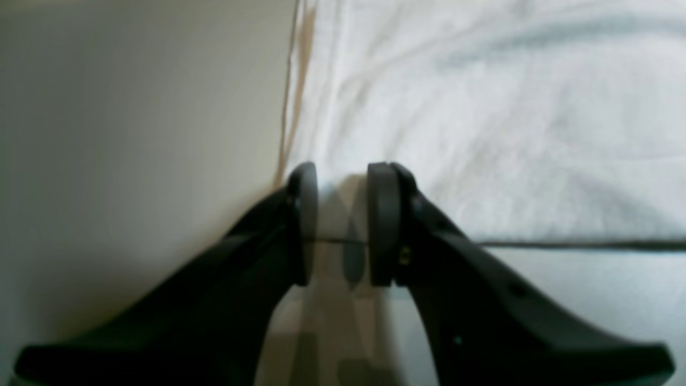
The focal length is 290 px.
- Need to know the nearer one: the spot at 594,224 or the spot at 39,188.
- the spot at 594,224
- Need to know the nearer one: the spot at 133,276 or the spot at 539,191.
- the spot at 539,191
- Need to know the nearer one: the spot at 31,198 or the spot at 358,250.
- the spot at 358,250
